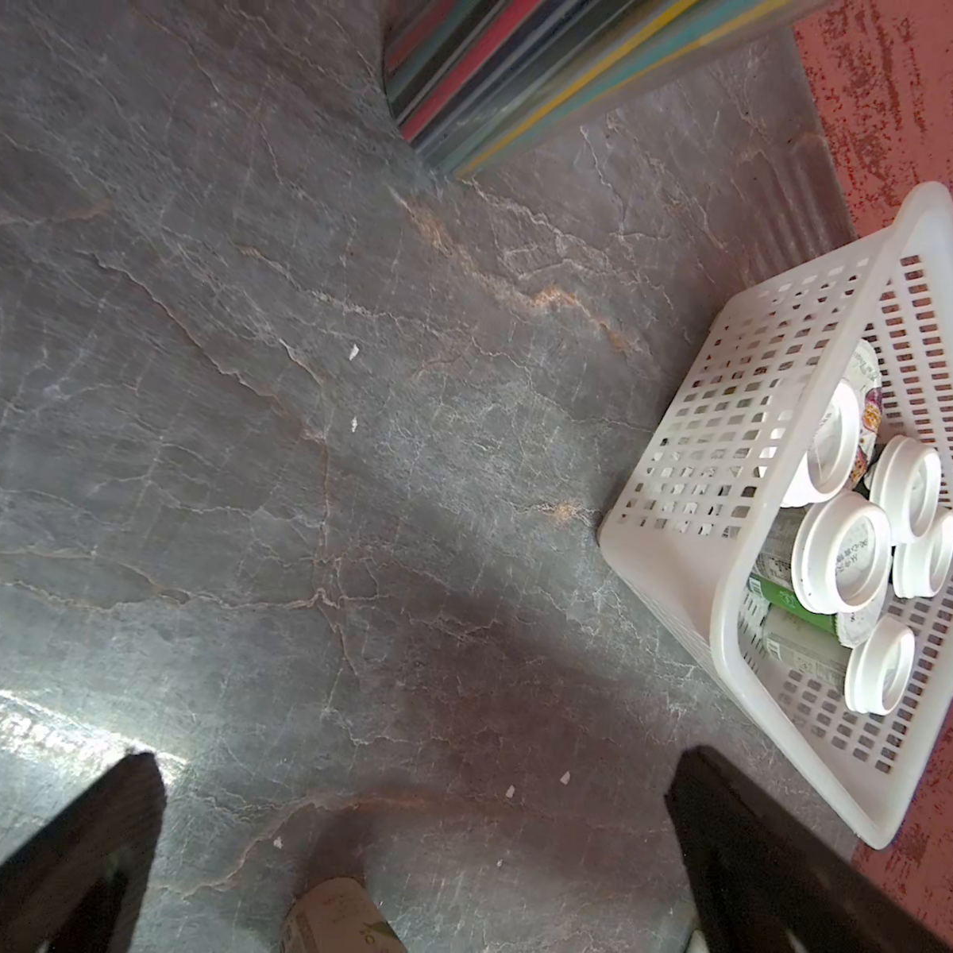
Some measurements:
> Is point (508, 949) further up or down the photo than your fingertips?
down
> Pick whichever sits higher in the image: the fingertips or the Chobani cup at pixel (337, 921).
the fingertips
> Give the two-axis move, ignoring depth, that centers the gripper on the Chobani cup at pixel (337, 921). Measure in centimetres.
3.7 cm left / 19.4 cm down
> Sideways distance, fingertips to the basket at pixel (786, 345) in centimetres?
19.3 cm right
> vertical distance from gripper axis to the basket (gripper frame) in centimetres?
1.7 cm up
